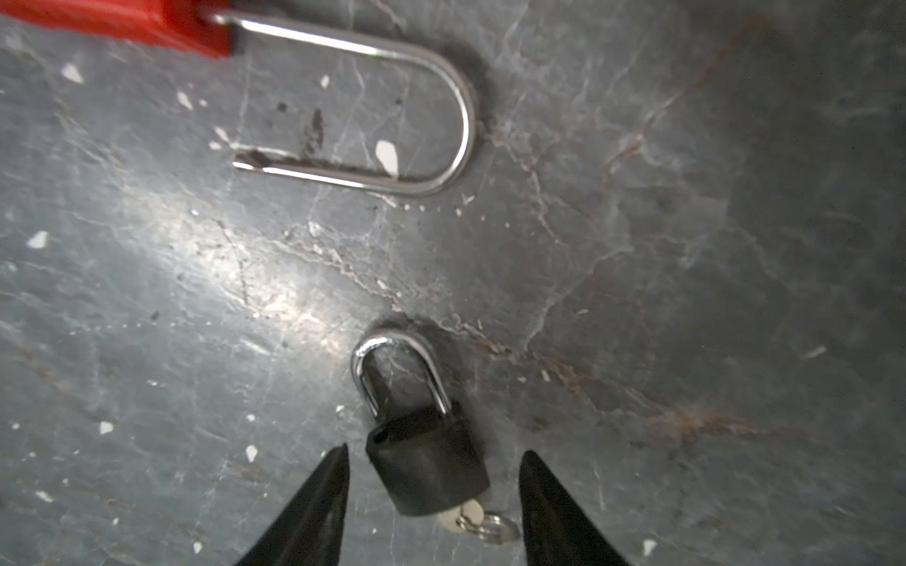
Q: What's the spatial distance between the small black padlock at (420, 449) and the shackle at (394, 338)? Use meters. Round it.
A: 0.03 m
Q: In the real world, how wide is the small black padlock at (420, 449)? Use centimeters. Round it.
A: 3 cm
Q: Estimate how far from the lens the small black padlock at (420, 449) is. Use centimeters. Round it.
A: 9 cm
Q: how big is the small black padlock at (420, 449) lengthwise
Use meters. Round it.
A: 0.06 m
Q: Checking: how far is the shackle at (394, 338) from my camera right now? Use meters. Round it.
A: 0.10 m
